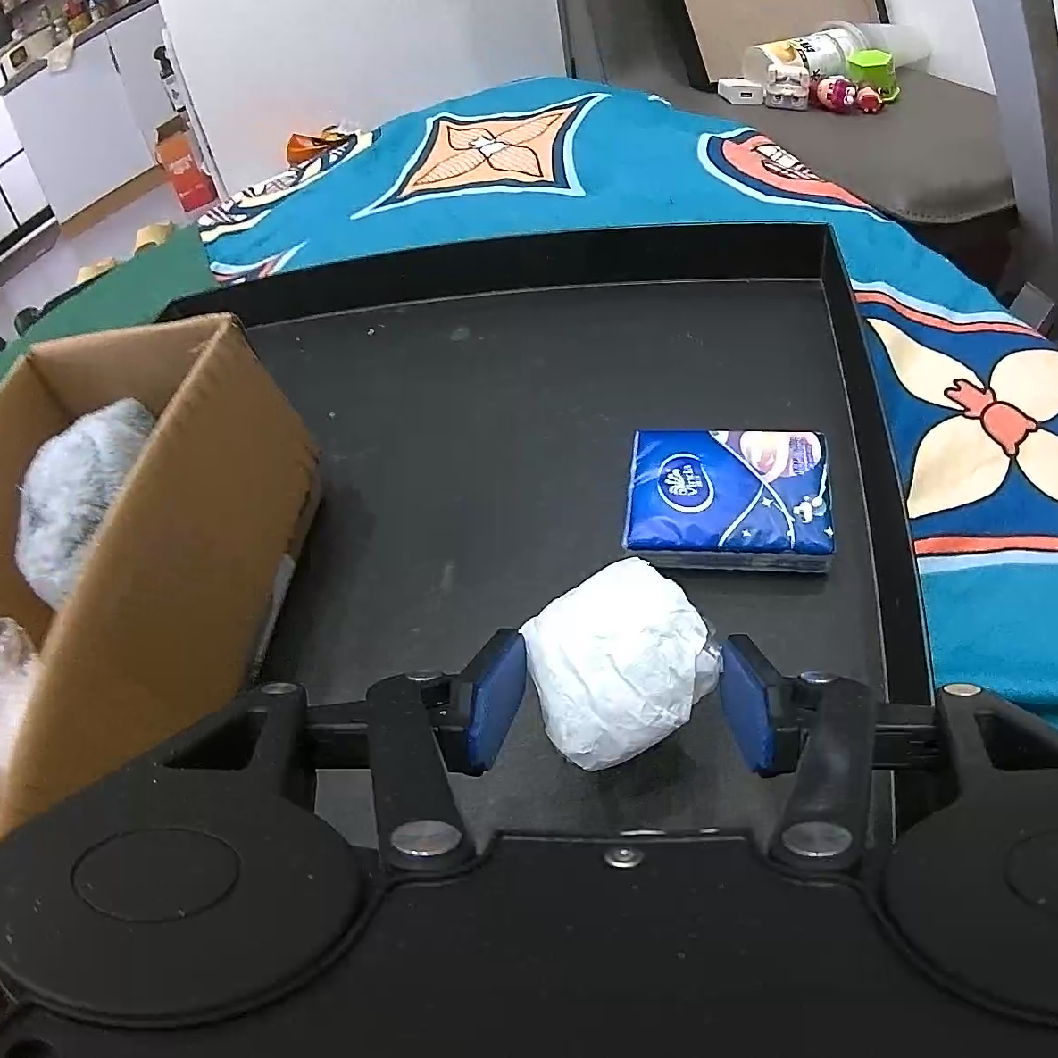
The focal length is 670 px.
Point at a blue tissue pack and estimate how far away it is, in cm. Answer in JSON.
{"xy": [730, 501], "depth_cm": 22.0}
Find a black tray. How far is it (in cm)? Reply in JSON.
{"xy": [516, 434], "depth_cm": 27.7}
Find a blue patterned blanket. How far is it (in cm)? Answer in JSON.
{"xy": [1052, 452], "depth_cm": 24.2}
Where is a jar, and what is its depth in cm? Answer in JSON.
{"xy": [820, 72], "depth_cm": 59.8}
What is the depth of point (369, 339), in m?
0.33
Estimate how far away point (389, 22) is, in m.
1.18
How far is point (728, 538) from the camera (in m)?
0.21
